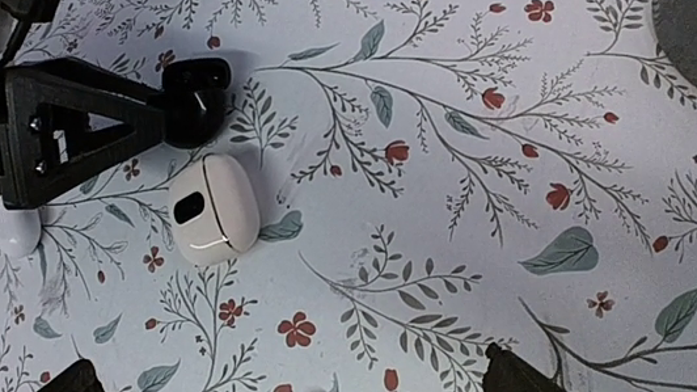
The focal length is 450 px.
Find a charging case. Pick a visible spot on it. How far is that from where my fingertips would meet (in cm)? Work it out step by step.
Where the fingertips would meet: at (293, 386), depth ≈ 9.3 cm
Charging case: at (214, 210), depth ≈ 20.4 cm
Forward = object depth - fingertip depth = 20.4 - 9.3 = 11.1 cm
Right of the fingertips ≈ -3.5 cm
Down from the fingertips ≈ -2.8 cm
Straight-line distance = √(forward² + right² + down²) = √(11.1² + (-3.5)² + (-2.8)²) = 12.0 cm
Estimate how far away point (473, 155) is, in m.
0.19
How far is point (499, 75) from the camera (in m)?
0.20
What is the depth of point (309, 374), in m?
0.18
